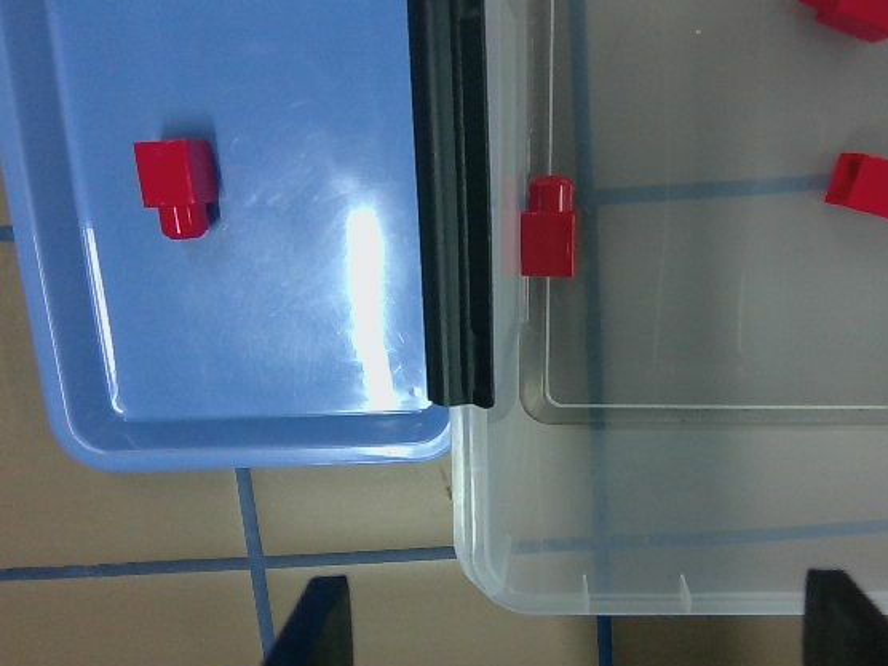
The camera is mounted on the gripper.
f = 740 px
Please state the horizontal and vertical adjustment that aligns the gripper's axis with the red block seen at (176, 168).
left by 208 millimeters, up by 117 millimeters

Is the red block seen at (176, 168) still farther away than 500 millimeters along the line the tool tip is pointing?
no

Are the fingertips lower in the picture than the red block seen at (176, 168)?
yes

